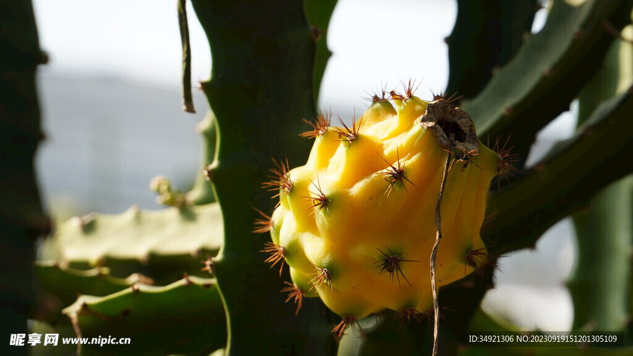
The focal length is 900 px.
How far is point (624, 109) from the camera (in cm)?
46.6
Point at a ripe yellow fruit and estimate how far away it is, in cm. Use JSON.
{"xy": [382, 206], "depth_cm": 33.9}
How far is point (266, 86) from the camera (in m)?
0.41
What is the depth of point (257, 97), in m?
0.41
